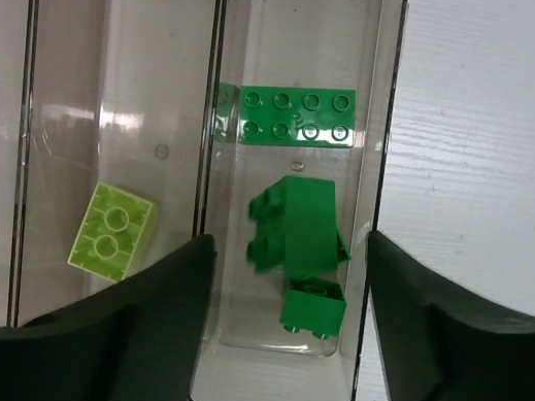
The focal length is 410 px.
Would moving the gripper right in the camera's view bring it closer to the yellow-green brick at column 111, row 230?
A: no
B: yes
A
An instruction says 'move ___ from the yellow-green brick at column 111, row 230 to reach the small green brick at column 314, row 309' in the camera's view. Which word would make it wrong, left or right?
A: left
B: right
A
